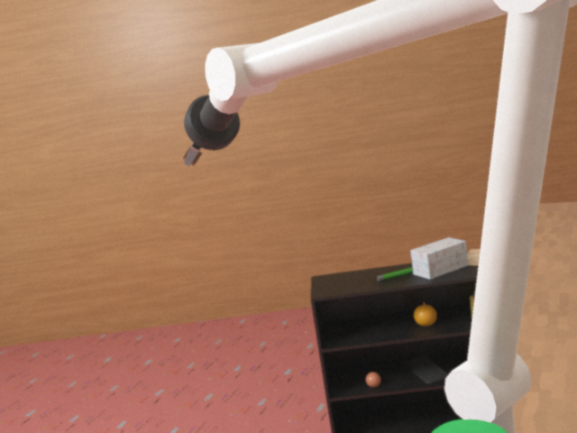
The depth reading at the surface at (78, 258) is 3.69 m.
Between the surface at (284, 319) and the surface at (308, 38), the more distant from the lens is the surface at (284, 319).
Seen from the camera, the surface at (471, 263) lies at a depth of 1.72 m.
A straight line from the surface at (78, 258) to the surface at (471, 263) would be 2.63 m long.
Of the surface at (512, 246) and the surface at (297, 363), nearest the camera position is the surface at (512, 246).
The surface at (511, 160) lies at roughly 0.54 m from the camera.
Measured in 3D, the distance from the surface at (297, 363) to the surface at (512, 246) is 2.52 m.
